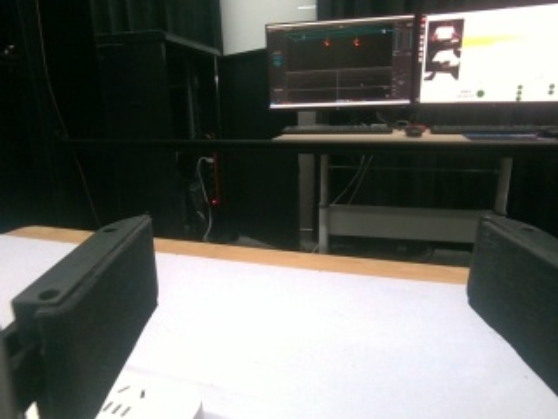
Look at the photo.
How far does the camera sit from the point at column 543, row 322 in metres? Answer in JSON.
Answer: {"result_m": 0.07}
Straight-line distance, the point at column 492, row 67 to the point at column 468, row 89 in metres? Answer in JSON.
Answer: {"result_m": 0.11}
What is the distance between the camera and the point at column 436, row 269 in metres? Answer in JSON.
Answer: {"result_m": 0.50}
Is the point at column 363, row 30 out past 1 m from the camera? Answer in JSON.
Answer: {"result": true}
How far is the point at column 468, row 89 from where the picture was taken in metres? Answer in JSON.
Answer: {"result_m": 1.55}
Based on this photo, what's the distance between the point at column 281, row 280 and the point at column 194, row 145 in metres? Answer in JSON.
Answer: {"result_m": 0.90}
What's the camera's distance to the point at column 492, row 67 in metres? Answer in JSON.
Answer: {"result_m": 1.50}
